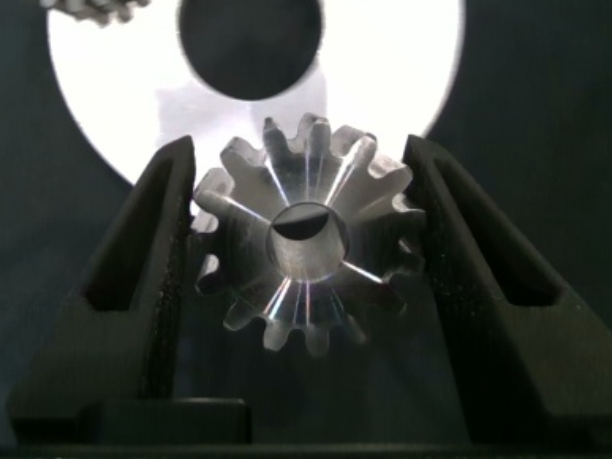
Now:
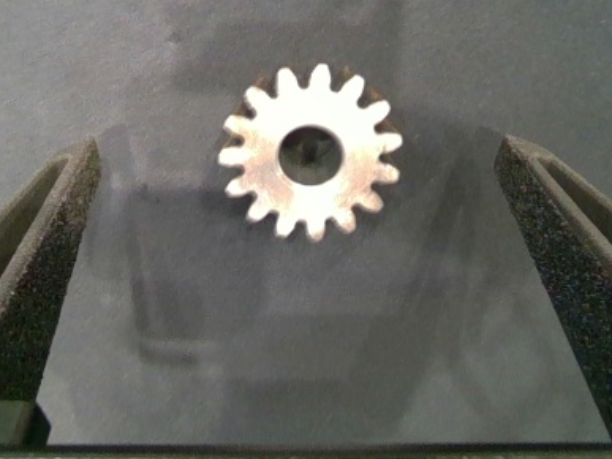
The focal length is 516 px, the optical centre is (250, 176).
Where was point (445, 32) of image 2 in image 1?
out of view
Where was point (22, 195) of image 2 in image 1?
on the gripper
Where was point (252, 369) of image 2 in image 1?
out of view
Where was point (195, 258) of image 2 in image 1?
out of view
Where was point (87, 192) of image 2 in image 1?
on the gripper
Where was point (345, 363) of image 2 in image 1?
out of view
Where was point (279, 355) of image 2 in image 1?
out of view
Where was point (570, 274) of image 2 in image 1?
on the gripper
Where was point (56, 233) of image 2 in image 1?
on the gripper
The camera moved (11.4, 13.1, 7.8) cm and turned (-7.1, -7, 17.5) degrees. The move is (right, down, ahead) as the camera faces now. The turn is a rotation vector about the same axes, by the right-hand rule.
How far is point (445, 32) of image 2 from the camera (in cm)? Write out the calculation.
Match in image 1: out of view, so can't triangulate
Depth by eye ≈ 13.3 cm
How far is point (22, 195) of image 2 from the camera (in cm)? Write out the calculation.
Match in image 1: it moves with the camera, so can't triangulate
Depth by eye ≈ 10.0 cm
